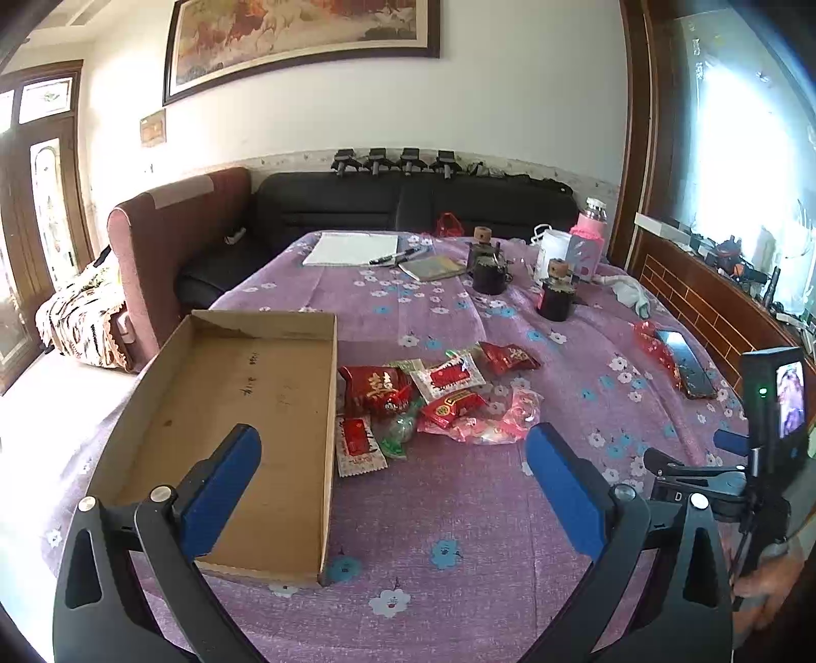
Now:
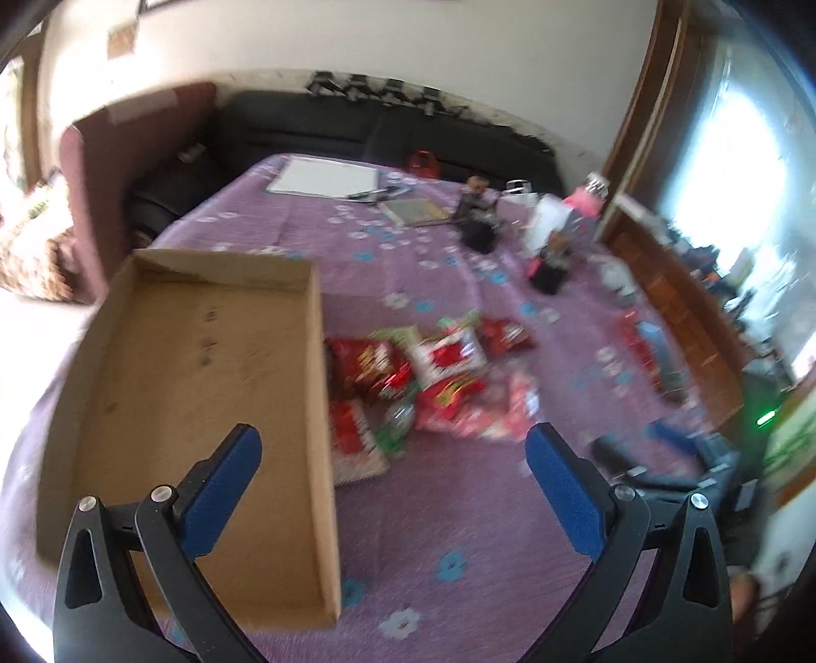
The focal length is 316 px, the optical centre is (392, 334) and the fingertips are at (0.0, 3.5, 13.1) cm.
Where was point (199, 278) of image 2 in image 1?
[242, 333]
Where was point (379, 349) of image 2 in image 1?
[384, 374]
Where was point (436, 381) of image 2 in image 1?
[436, 398]
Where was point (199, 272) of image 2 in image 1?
[242, 328]
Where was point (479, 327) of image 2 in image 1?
[481, 352]
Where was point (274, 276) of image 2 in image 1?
[305, 329]
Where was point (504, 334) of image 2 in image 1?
[504, 356]
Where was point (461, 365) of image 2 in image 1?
[459, 383]
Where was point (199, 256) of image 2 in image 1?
[242, 315]
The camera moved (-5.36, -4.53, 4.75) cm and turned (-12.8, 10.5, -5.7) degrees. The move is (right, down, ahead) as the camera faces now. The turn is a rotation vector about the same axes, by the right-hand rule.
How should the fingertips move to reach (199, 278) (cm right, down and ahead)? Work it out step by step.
Same point in image 1: (242, 333)
Lens distortion: too large to triangulate
Estimated depth ≈ 27.2 cm
Right of the camera ≈ -19.5 cm
Down from the camera ≈ -5.7 cm
From the fingertips = (right, down, depth) − fingertips = (-19.5, -5.7, 27.2) − (0.0, 3.5, 13.1) = (-19.5, -9.2, 14.1) cm
If I closed now, would that point be between the fingertips? no
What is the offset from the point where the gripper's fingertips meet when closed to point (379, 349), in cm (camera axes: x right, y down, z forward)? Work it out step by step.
Same point in image 1: (384, 374)
Lens distortion: small
Without the rotation = (384, 374) rotated by (12.8, -10.5, 5.7) degrees = (325, 299)
Parallax in x = 325 − 379 = -54 px
Pixels from centre = 325 − 392 = -67 px
Depth = (focal length × move right − pixels from centre × move ahead) / parallax = (316 × (-5.36) − (-67) × 4.75) / (-54) = (-1693.76 − (-318.25)) / (-54) = -1375.51 / (-54) = 25.5 cm
Right of the camera = (x − centre x) × depth / focal length = (379 − 392) × 25.5 / 316 = -1.0 cm
Down from the camera = (y − centre y) × depth / focal length = (349 − 334) × 25.5 / 316 = 1.2 cm
From the fingertips = (right, down, depth) − fingertips = (-1.0, 1.2, 25.5) − (0.0, 3.5, 13.1) = (-1.0, -2.3, 12.4) cm
If I closed now, would that point be between the fingertips? no
